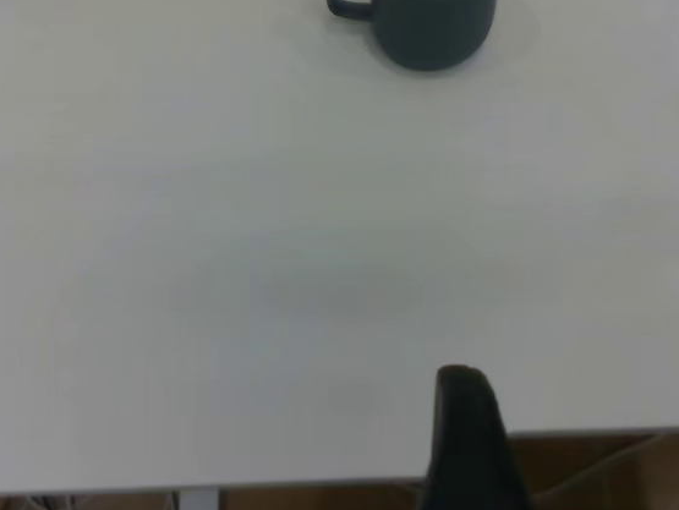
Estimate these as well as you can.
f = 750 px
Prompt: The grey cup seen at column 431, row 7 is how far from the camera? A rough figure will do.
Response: The depth is 0.51 meters.

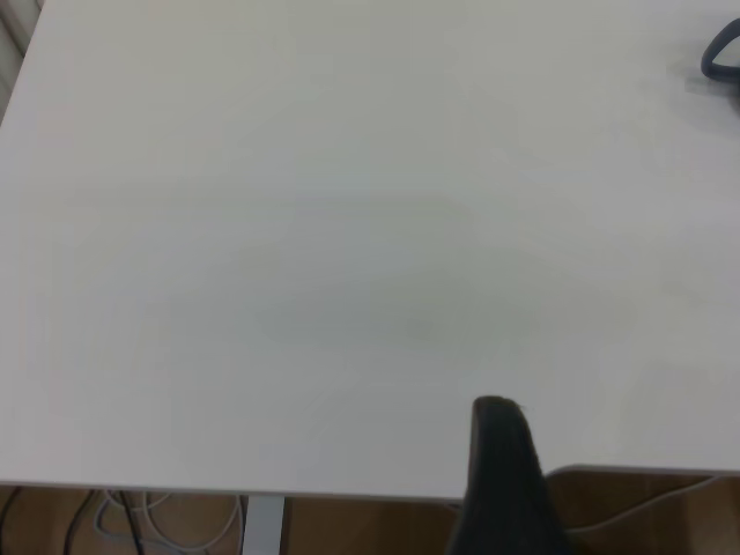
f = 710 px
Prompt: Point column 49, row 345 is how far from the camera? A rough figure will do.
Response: The depth is 0.49 meters.

